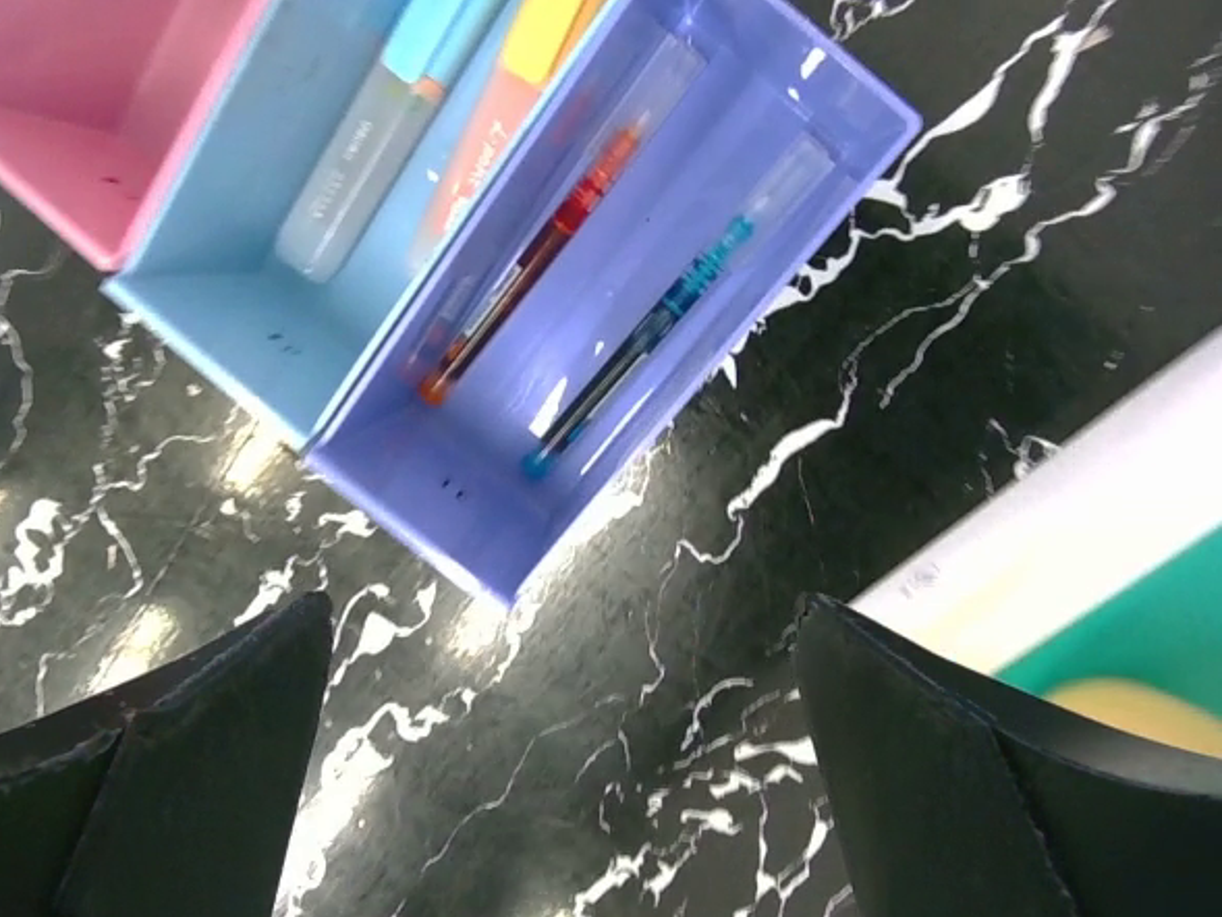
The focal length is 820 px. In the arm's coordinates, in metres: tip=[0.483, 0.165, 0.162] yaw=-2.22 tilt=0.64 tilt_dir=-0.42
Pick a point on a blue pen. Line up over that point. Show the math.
Blue pen: pixel (652, 341)
Spot straight below the gripper: (610, 504)
Gap right in the image ≈ 0.007 m
Gap up in the image ≈ 0.042 m
Image right, in the arm's axes = (cos(yaw), sin(yaw)) = (cos(-2.22), sin(-2.22)) = (-0.605, -0.797)
Image up, in the arm's axes = (-sin(yaw), cos(yaw)) = (0.797, -0.605)
Move = gap right × image right + gap up × image up = 0.007 × (-0.605, -0.797) + 0.042 × (0.797, -0.605) = (0.029, -0.031) m
Target = tip + move = (0.483, 0.165) + (0.029, -0.031) = (0.512, 0.134) m
Length of the move = √(0.029² + (-0.031)²) = 0.042 m
Lined up to begin with (within 0.02 m)? 0.042 ≥ 0.02, so no
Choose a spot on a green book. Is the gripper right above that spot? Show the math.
Green book: pixel (1140, 642)
Spot straight below the gripper: (610, 504)
Gap right in the image ≈ 0.174 m
Gap up in the image ≈ -0.057 m
Image right, in the arm's axes = (cos(yaw), sin(yaw)) = (cos(-2.22), sin(-2.22)) = (-0.605, -0.797)
Image up, in the arm's axes = (-sin(yaw), cos(yaw)) = (0.797, -0.605)
Move = gap right × image right + gap up × image up = 0.174 × (-0.605, -0.797) + (-0.057) × (0.797, -0.605) = (-0.151, -0.104) m
Target = tip + move = (0.483, 0.165) + (-0.151, -0.104) = (0.332, 0.061) m
Length of the move = √((-0.151)² + (-0.104)²) = 0.183 m
Lined up (within 0.02 m)? 0.183 ≥ 0.02, so no
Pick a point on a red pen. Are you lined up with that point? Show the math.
Red pen: pixel (528, 258)
Spot straight below the gripper: (610, 504)
Gap right in the image ≈ -0.034 m
Gap up in the image ≈ 0.070 m
Image right, in the arm's axes = (cos(yaw), sin(yaw)) = (cos(-2.22), sin(-2.22)) = (-0.605, -0.797)
Image up, in the arm's axes = (-sin(yaw), cos(yaw)) = (0.797, -0.605)
Move = gap right × image right + gap up × image up = -0.034 × (-0.605, -0.797) + 0.070 × (0.797, -0.605) = (0.076, -0.015) m
Target = tip + move = (0.483, 0.165) + (0.076, -0.015) = (0.559, 0.150) m
Length of the move = √(0.076² + (-0.015)²) = 0.077 m
Lined up (within 0.02 m)? 0.077 ≥ 0.02, so no
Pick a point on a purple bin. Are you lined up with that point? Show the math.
Purple bin: pixel (496, 478)
Spot straight below the gripper: (610, 504)
Gap right in the image ≈ -0.048 m
Gap up in the image ≈ -0.006 m (measured parallel to the ground, though from here the point appears above the landing spot)
Image right, in the arm's axes = (cos(yaw), sin(yaw)) = (cos(-2.22), sin(-2.22)) = (-0.605, -0.797)
Image up, in the arm's axes = (-sin(yaw), cos(yaw)) = (0.797, -0.605)
Move = gap right × image right + gap up × image up = -0.048 × (-0.605, -0.797) + (-0.006) × (0.797, -0.605) = (0.024, 0.042) m
Target = tip + move = (0.483, 0.165) + (0.024, 0.042) = (0.507, 0.207) m
Length of the move = √(0.024² + 0.042²) = 0.048 m
Lined up (within 0.02 m)? 0.048 ≥ 0.02, so no
